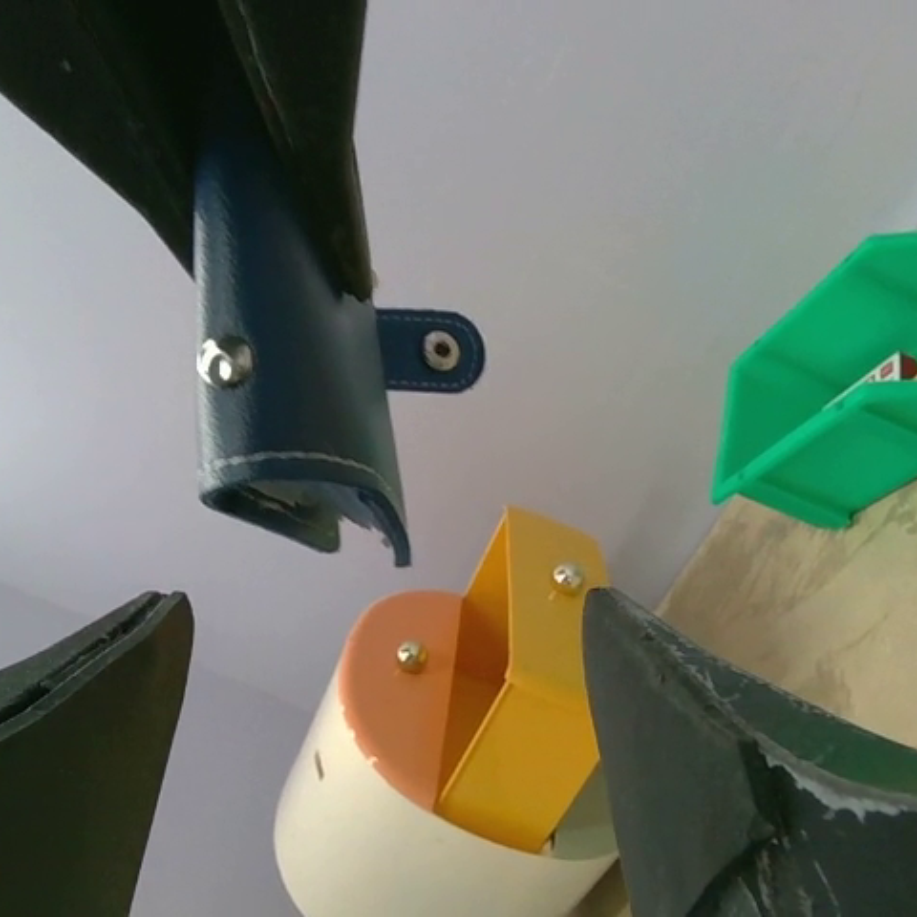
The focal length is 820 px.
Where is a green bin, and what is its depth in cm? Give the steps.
Location: (822, 449)
Edge pixels: (850, 255), (873, 500)
Span in pixels = √((873 − 850)² + (500 − 255)²) = 246 px
Real span ≈ 14.6 cm
Distance from the camera = focal length × real span / span in pixels = 820 × 14.6 / 246 = 48.7 cm
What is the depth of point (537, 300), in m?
0.672
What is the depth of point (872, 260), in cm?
47.2
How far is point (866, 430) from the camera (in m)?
0.436
